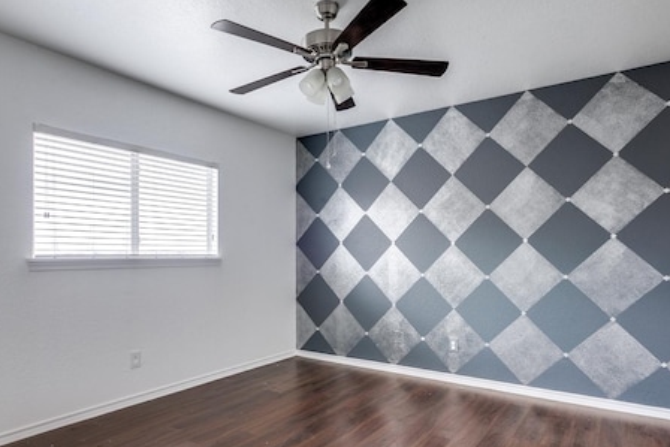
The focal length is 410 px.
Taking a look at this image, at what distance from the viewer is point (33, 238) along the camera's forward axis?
261 centimetres

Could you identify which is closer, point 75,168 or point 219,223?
point 75,168

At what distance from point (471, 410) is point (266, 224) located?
2629 millimetres

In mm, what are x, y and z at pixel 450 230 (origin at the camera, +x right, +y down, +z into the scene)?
(1048, 78, 3797)

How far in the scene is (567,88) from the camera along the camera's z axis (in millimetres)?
3371

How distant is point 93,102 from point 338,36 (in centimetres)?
195

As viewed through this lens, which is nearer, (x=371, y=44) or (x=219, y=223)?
(x=371, y=44)

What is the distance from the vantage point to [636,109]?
3.11 m

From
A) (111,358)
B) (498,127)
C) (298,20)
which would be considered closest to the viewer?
(298,20)

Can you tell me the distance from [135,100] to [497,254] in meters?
3.21

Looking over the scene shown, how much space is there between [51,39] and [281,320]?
10.5ft

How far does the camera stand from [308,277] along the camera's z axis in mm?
4674

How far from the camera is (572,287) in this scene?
3.25 m

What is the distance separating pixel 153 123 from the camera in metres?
3.37

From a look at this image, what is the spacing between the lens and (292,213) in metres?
4.79

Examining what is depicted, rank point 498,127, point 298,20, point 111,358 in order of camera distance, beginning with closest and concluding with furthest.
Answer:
point 298,20 < point 111,358 < point 498,127

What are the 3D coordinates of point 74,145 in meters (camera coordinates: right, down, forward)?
(-1.83, -0.54, 2.88)

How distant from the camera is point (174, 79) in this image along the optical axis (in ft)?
10.6

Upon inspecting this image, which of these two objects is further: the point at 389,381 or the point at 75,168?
the point at 389,381

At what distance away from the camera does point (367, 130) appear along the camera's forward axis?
4360 mm

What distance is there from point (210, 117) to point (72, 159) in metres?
1.31

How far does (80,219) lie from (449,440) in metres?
2.88

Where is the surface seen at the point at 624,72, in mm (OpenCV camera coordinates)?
(2126, -1103, 3169)
